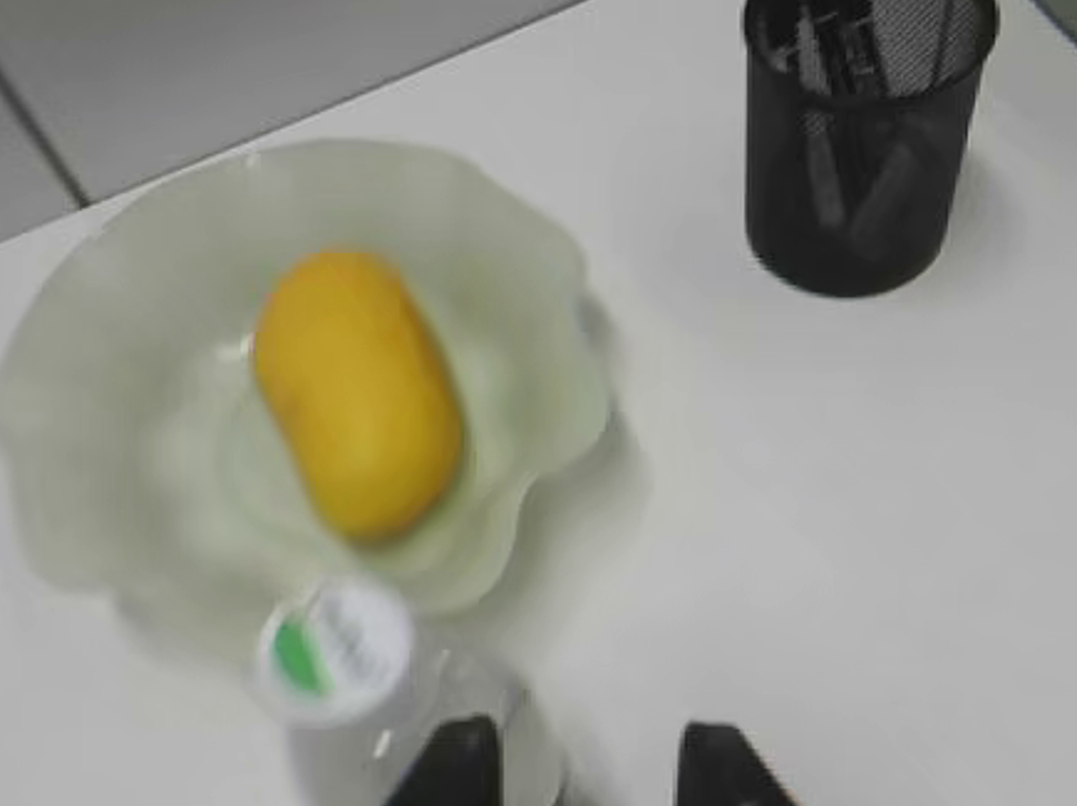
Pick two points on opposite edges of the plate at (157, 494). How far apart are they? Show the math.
True size ≈ 19.5 cm
Edge pixels: (9, 467), (582, 324)
Apparent size = √((582 − 9)² + (467 − 324)²) = 591 px
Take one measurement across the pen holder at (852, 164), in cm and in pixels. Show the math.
True size ≈ 7.1 cm
Edge pixels: (748, 117), (969, 117)
Apparent size = 969 − 748 = 221 px
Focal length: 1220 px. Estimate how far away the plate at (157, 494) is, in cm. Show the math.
Distance from the camera = focal length × true size / apparent size = 1220 × 19.5 / 591 = 40.3 cm
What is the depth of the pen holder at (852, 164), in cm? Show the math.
Distance from the camera = focal length × true size / apparent size = 1220 × 7.1 / 221 = 39.2 cm
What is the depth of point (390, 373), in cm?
40.6
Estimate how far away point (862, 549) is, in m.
0.407
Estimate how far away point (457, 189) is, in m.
0.440
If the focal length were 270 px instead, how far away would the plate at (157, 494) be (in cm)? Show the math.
Distance from the camera = focal length × true size / apparent size = 270 × 19.5 / 591 = 8.9 cm
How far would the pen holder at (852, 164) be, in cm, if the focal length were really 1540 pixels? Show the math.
Distance from the camera = focal length × true size / apparent size = 1540 × 7.1 / 221 = 49.5 cm
